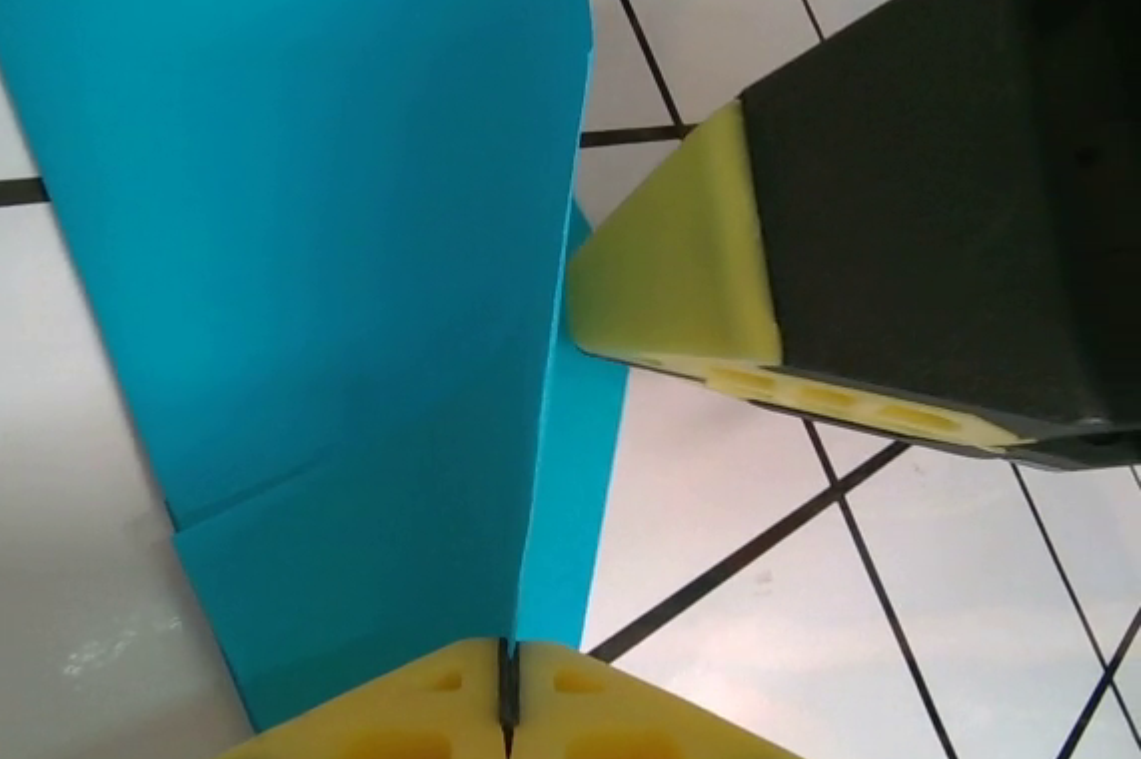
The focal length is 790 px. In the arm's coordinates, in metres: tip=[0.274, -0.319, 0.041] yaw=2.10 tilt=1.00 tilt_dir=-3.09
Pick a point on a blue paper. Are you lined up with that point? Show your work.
Blue paper: at (298, 120)
Spot straight below the gripper: (382, 687)
Error right in the picture ≈ -0.027 m
Error up in the picture ≈ 0.083 m
Picture right, in the arm's axes = (cos(yaw), sin(yaw)) = (cos(2.10), sin(2.10)) = (-0.505, 0.863)
Picture up, in the arm's axes = (-sin(yaw), cos(yaw)) = (-0.863, -0.505)
Move = error right * picture right + error up * picture up = -0.027 * (-0.505, 0.863) + 0.083 * (-0.863, -0.505) = (-0.058, -0.065) m
New position = tip + move = (0.274, -0.319) + (-0.058, -0.065) = (0.216, -0.384) m
Length of the move = sqrt((-0.058)^2 + (-0.065)^2) = 0.087 m
Lined up (within 0.02 m)? 0.087 >= 0.02, so no
